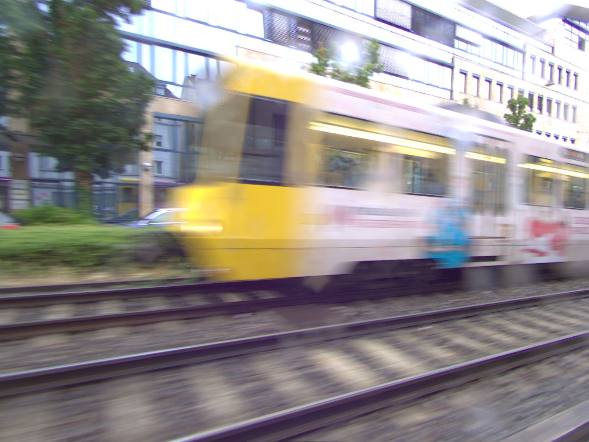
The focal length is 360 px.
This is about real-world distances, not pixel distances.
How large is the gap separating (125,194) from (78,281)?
12.7m

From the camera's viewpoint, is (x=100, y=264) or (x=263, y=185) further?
(x=100, y=264)

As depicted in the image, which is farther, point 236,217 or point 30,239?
point 30,239

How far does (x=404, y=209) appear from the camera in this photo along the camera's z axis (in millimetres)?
6363

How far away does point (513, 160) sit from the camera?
8217 millimetres

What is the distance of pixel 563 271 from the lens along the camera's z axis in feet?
33.3

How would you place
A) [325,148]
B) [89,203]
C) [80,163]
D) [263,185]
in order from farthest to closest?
[89,203] → [80,163] → [325,148] → [263,185]

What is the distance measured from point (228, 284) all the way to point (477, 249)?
5157 mm

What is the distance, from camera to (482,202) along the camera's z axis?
7369 millimetres

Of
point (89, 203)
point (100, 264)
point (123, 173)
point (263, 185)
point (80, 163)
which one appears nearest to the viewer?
point (263, 185)

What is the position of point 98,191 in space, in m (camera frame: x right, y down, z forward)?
(-9.21, -1.35, 17.58)

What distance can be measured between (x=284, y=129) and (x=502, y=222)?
5533 millimetres

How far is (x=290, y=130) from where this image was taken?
5.43m

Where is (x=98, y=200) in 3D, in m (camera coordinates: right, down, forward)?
(-9.23, -0.92, 17.59)

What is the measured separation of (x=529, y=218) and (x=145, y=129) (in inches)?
569

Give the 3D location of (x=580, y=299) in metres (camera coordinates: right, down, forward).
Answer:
(5.96, 1.57, 7.27)

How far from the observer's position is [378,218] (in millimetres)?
6087

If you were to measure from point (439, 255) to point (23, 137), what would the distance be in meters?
16.6

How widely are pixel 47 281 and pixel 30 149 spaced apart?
12.8 m

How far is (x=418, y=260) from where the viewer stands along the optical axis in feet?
22.4

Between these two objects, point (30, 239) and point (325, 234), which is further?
point (30, 239)

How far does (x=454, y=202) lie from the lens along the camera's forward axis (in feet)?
22.8

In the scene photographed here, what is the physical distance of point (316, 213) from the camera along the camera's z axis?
5.52 metres
